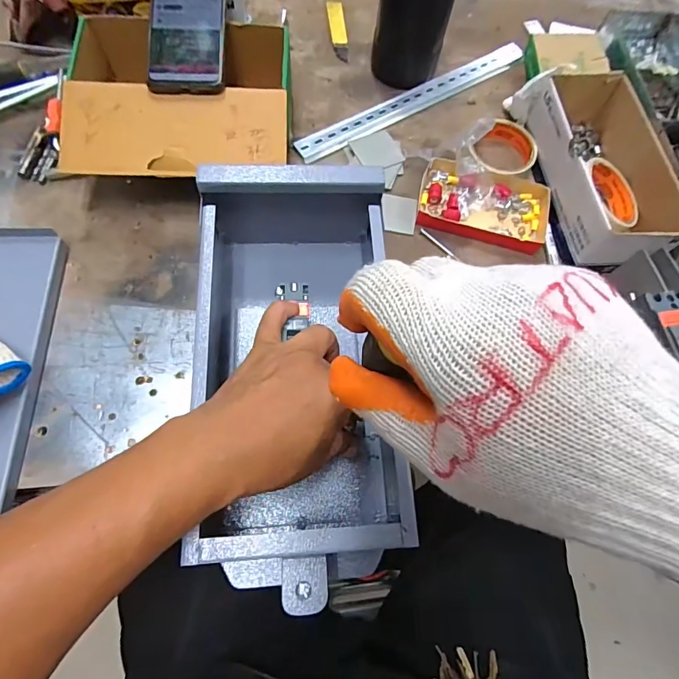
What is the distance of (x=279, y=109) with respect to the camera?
0.445m

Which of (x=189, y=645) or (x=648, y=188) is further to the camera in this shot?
(x=648, y=188)

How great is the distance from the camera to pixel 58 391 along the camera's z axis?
1.289 ft

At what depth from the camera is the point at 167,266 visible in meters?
0.453

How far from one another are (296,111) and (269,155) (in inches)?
6.09

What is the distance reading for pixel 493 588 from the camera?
45.9 centimetres

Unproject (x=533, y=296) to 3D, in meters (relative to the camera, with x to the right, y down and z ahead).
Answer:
(0.066, -0.015, 0.144)

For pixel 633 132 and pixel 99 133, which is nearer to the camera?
pixel 99 133

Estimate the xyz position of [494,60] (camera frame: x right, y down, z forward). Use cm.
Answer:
(22.3, -40.1, 60.5)

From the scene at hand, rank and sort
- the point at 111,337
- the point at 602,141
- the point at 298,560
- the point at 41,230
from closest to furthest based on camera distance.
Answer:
the point at 298,560, the point at 111,337, the point at 41,230, the point at 602,141

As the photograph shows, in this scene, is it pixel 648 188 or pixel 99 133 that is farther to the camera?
pixel 648 188

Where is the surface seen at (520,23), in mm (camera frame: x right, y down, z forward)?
(279, -486, 648)

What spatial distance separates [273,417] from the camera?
26.2cm

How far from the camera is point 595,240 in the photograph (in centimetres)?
43.8

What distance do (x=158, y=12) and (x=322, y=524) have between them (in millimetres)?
529

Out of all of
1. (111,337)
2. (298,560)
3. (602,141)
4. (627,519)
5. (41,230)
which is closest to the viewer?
(627,519)

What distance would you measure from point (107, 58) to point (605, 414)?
0.635 meters

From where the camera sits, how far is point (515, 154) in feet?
1.777

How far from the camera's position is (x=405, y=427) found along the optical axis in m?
0.172

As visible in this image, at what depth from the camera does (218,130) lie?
44.1 cm

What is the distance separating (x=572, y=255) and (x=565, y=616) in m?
0.392

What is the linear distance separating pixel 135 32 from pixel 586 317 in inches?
24.07

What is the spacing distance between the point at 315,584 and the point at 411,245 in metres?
0.346
